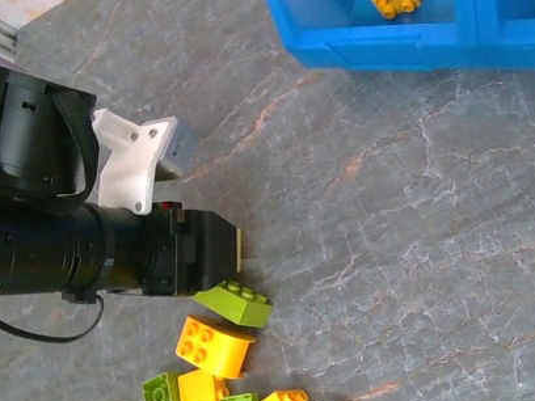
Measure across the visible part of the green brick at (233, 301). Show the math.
Physical span ≈ 2.9 cm
Edge pixels: (225, 318), (241, 285)
Span in pixels = √((241 − 225)² + (318 − 285)²) = 37 px
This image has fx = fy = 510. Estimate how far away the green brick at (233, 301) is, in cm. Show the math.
Distance = focal length × physical span ÷ span in pixels = 510 × 2.9 ÷ 37 = 40.0 cm
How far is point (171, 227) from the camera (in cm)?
34.6
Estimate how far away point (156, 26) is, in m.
0.567
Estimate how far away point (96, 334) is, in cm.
51.6
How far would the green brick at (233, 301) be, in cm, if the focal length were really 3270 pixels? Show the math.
Distance = focal length × physical span ÷ span in pixels = 3270 × 2.9 ÷ 37 = 256.3 cm
